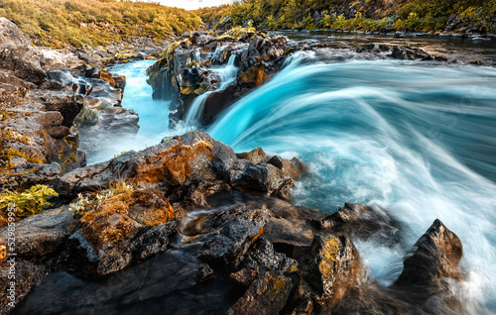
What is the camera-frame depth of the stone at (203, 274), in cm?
317.7
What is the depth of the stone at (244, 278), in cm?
311.1
